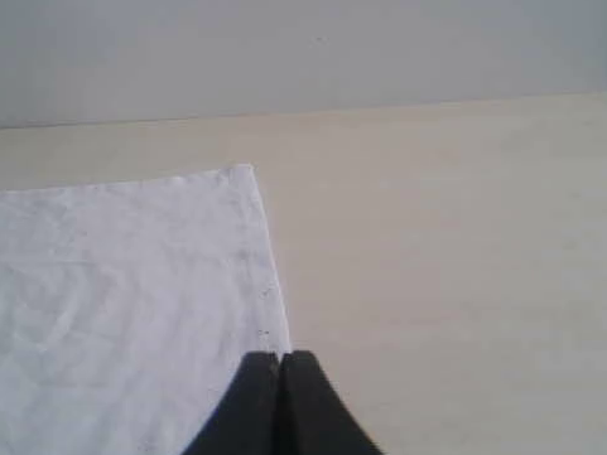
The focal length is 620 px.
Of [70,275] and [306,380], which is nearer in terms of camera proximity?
[306,380]

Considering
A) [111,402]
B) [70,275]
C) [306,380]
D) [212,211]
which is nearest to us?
[306,380]

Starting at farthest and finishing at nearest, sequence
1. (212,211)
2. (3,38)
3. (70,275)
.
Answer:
1. (3,38)
2. (212,211)
3. (70,275)

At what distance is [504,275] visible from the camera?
17.33 inches

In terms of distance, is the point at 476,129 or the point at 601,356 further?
the point at 476,129

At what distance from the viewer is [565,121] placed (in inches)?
25.34

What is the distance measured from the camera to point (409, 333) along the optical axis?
1.285 feet

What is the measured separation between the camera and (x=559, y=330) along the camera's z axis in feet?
1.295

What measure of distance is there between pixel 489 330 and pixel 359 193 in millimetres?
179

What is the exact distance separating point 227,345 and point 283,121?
1.084ft

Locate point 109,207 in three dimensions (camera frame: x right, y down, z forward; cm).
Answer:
(-16.2, -1.7, 51.4)

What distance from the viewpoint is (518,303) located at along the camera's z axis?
0.416 metres

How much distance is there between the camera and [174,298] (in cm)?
41.8

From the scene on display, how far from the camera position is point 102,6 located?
0.586 m

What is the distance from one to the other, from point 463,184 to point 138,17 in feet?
1.129

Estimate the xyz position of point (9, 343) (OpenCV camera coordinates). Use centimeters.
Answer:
(-18.3, 7.2, 38.3)

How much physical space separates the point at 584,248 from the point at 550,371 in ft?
0.440

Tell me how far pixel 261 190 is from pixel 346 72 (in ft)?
0.623

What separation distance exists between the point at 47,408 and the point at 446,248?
28.9cm

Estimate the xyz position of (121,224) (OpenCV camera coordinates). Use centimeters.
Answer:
(-14.5, -0.2, 49.2)

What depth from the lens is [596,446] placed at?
326 mm

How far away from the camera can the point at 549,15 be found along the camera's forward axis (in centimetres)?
63.2

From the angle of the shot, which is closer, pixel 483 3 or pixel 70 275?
pixel 70 275
